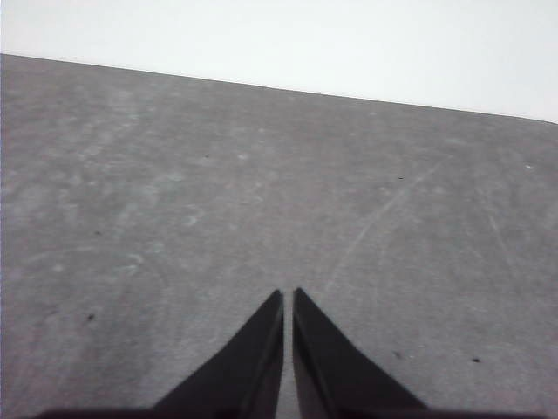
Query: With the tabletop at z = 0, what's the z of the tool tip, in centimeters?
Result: I'd estimate 12.0 centimeters.
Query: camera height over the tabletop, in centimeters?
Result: It's 21.1 centimeters up.
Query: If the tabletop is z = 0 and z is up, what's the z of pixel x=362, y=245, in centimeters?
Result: Its height is 0.0 centimeters.
